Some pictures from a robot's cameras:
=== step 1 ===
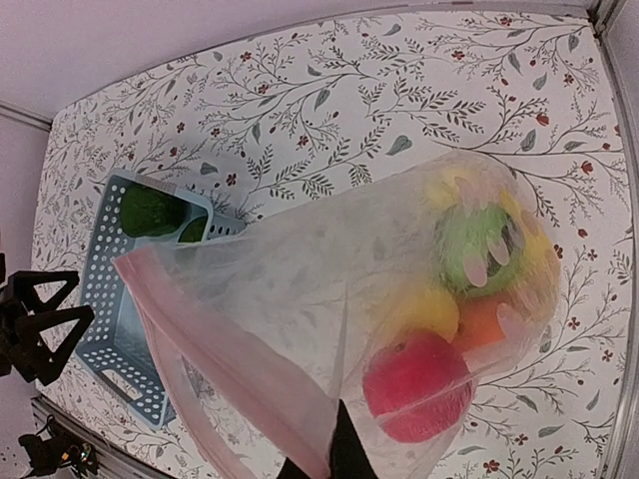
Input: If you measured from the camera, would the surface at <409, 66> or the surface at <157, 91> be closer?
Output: the surface at <409, 66>
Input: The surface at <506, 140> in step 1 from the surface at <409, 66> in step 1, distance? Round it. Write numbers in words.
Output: fifteen centimetres
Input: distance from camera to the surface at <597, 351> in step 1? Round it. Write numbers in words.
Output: twenty-seven centimetres
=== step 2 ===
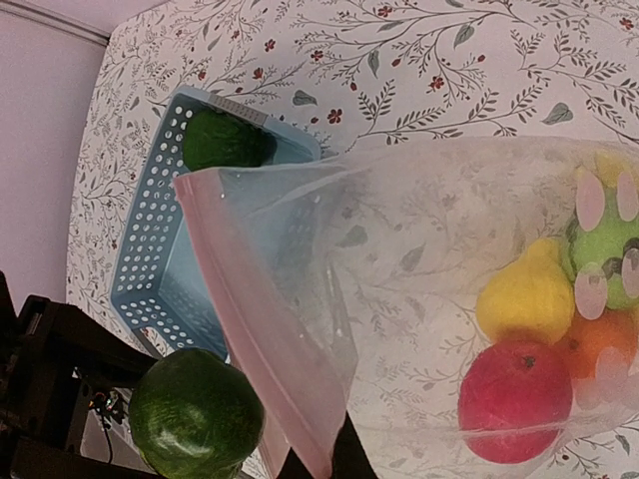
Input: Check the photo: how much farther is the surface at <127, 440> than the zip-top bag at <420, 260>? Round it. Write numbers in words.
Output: twenty-four centimetres
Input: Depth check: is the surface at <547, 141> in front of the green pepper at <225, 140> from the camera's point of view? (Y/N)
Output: Y
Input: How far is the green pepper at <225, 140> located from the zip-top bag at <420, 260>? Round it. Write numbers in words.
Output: twenty-two centimetres
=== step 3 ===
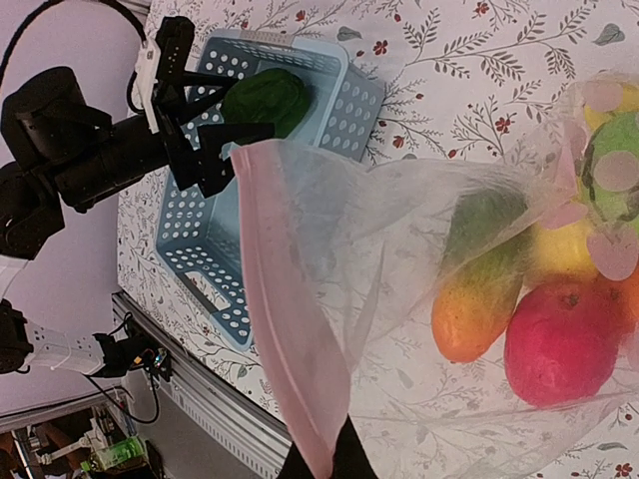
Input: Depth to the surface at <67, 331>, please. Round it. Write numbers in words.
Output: sixty-eight centimetres
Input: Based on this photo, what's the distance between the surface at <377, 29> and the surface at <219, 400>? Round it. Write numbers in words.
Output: fifty-seven centimetres
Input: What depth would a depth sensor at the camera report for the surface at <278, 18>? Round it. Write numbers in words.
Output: thirty-seven centimetres
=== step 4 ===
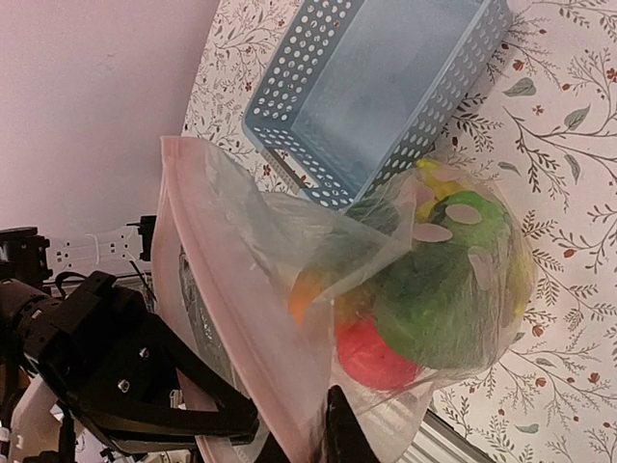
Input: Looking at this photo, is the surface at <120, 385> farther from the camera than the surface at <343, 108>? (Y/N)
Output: N
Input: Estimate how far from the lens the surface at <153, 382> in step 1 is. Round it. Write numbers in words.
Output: forty-two centimetres
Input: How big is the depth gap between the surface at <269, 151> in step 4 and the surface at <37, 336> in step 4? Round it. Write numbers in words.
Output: twenty-six centimetres
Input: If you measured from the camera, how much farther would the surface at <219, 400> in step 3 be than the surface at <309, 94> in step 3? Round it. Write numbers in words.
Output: sixteen centimetres
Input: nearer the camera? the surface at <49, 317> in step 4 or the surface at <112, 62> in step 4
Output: the surface at <49, 317> in step 4
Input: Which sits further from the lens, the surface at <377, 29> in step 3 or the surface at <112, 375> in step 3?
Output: the surface at <112, 375> in step 3
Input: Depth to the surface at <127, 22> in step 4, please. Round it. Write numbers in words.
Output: fifty-four centimetres
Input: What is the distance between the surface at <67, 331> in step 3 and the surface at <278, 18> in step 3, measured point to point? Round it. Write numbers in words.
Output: eighty-four centimetres
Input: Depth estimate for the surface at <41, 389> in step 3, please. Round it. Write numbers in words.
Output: sixty-one centimetres
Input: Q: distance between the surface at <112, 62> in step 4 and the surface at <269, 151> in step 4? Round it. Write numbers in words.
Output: fifty-one centimetres
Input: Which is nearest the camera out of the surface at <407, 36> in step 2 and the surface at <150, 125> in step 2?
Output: the surface at <407, 36> in step 2
